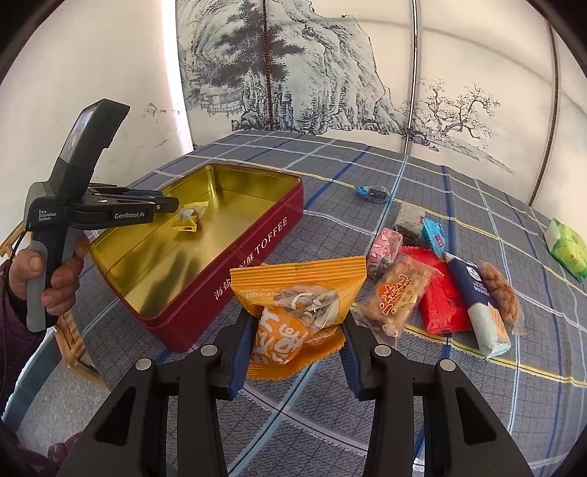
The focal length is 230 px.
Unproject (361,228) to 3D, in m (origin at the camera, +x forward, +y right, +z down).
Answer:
(0.277, 0.085, -0.026)

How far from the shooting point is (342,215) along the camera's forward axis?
0.30 metres

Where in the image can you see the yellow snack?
(189, 220)

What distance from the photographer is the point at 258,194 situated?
0.33 m

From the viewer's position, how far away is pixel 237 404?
0.13 meters

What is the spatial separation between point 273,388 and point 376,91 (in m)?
0.76

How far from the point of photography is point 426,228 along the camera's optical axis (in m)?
0.22

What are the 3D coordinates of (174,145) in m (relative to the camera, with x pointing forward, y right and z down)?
(0.972, -0.625, -0.543)

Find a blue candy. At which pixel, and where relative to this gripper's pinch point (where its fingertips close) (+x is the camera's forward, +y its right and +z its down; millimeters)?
(372, 193), offset (186, 116, -120)

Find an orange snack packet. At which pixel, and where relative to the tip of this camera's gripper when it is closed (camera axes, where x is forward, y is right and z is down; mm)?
[297,312], offset (-36, 0, -10)

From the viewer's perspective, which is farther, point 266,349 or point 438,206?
point 438,206

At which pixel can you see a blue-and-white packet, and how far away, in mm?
(481, 312), 142 mm

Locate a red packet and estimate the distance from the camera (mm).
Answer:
(440, 297), 176 mm

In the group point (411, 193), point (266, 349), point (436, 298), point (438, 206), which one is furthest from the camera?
point (411, 193)

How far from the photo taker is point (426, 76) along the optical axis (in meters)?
0.43

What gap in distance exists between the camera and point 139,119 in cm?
74.3

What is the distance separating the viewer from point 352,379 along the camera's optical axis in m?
0.07

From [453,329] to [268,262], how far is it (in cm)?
19.5

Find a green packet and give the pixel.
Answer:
(567, 250)

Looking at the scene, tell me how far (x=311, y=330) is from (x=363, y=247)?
0.589 ft

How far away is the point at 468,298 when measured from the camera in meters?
0.16

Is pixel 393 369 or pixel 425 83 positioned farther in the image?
pixel 425 83

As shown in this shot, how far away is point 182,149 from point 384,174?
42.04 inches
